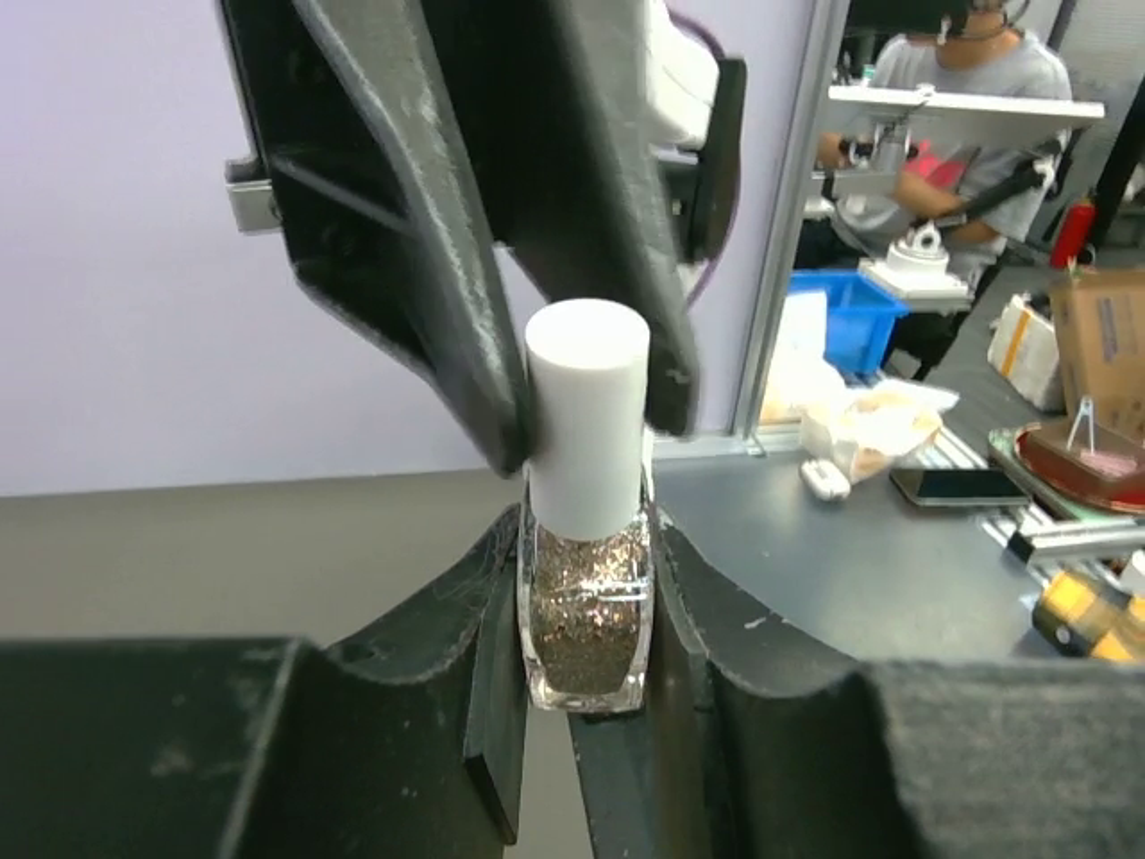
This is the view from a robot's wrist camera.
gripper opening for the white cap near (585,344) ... 1.3 cm
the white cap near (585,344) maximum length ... 3.4 cm
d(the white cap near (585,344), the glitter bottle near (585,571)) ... 3.6 cm
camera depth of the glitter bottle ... 10.2 cm
